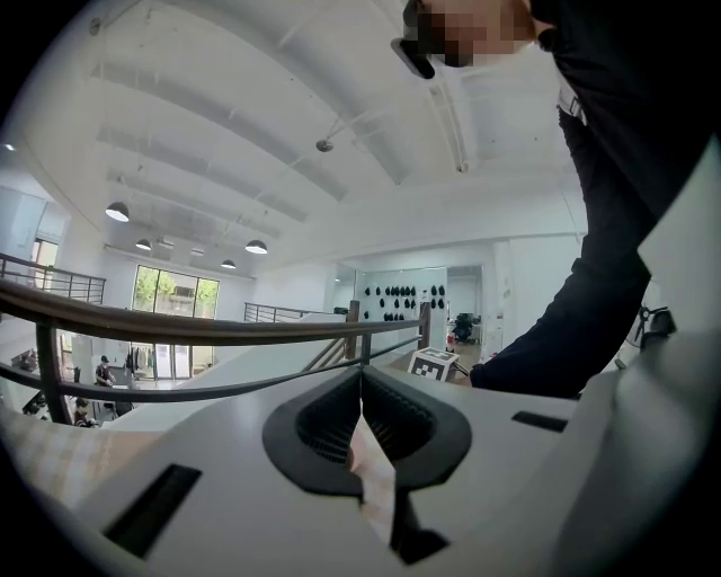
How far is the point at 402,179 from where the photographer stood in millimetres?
2962

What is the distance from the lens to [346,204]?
3.81 metres

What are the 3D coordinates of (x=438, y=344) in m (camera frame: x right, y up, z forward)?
(2.032, -1.508, 4.006)

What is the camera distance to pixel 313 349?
97.39 inches

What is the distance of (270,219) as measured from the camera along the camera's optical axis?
4.62m

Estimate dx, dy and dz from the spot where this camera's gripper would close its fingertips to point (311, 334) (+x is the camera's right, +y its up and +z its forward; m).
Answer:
(-0.220, -0.162, 0.614)

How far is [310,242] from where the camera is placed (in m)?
4.39

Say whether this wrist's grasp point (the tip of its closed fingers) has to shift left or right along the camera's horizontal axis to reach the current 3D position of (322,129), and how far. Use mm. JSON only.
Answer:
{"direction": "left", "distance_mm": 582}

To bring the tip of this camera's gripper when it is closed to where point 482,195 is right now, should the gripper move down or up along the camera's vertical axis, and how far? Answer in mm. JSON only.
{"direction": "up", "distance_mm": 1453}

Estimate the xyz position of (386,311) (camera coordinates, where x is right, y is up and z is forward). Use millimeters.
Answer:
(814, -771, 4947)

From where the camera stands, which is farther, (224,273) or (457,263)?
(224,273)

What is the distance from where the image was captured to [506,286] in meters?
2.40

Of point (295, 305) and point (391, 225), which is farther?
point (295, 305)

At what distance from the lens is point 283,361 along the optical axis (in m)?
2.05

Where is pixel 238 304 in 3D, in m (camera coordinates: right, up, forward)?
(-5.132, -0.823, 6.333)

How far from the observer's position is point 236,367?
1.57 metres

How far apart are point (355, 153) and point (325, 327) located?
9.964ft

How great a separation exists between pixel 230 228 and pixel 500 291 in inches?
288.03

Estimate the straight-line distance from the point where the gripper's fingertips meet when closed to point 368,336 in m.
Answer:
1.06

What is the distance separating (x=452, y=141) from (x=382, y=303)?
4.21m

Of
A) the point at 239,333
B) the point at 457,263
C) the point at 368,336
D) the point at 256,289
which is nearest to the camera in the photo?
the point at 239,333

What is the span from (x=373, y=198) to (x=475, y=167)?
6.647 feet

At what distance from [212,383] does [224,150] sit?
12.617 ft

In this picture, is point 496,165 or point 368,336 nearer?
point 368,336

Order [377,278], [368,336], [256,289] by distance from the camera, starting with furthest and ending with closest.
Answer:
[256,289]
[377,278]
[368,336]

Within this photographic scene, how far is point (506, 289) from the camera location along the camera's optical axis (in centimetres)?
240.2

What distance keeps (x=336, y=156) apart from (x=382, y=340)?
4.53 meters
